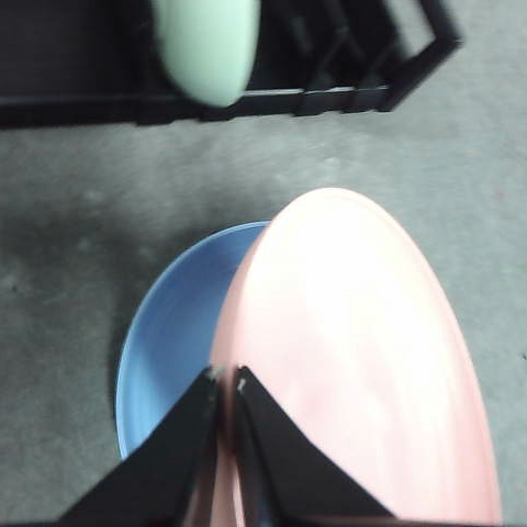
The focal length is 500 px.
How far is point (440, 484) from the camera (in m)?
0.216
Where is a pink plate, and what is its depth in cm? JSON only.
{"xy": [350, 351], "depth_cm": 18.8}
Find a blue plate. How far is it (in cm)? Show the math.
Location: (169, 351)
Edge pixels: (121, 457), (216, 233)
Apparent span = sqrt((216 - 121)^2 + (457 - 233)^2) = 243 px
Physical span ≈ 12.2 cm
Depth = focal length * physical span / apparent span = 500 * 12.2 / 243 = 25.1 cm
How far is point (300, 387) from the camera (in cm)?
15.0
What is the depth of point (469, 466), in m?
0.235
